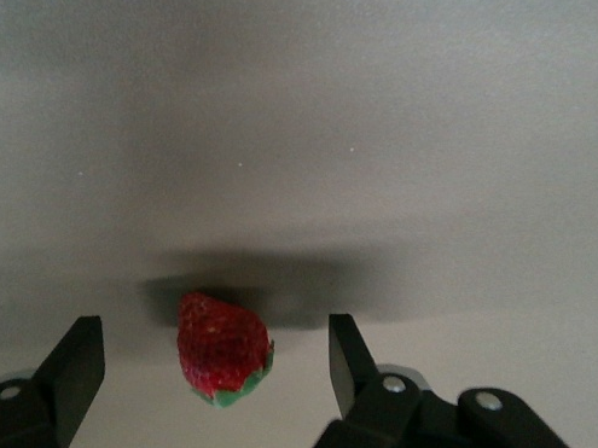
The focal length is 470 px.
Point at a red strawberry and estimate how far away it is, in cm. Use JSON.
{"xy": [226, 349], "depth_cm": 14.9}
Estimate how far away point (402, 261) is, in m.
0.15
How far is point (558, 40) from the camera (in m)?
0.13
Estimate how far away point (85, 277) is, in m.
0.16
